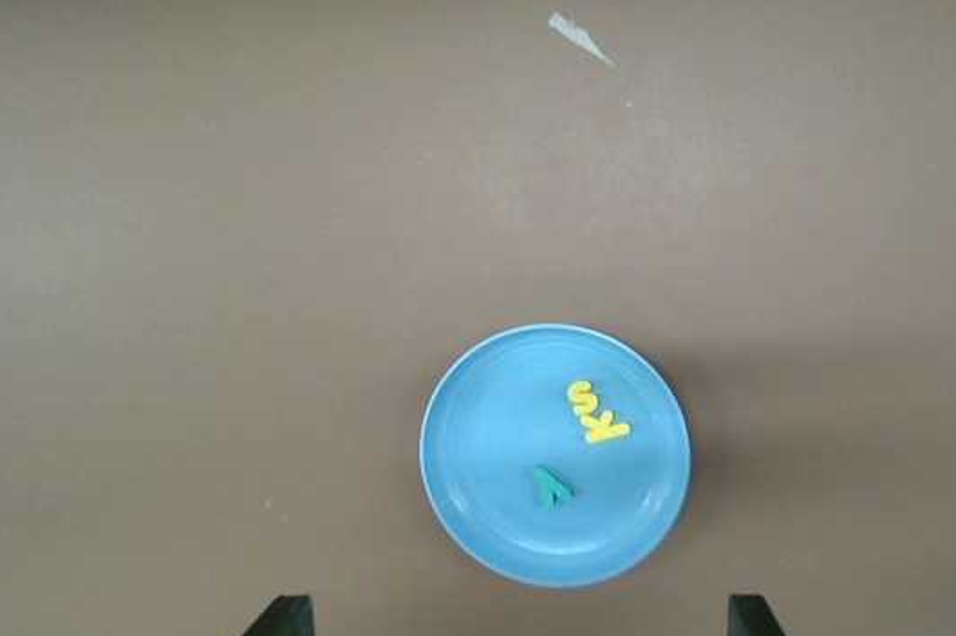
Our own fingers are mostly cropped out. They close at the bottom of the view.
Is the blue plate seen at x=503, y=432 positioned to the left or right of the gripper in this frame?
left
Still short of the blue plate seen at x=503, y=432 after the jaws advance 30 centimeters straight ahead? Answer yes or no.
yes
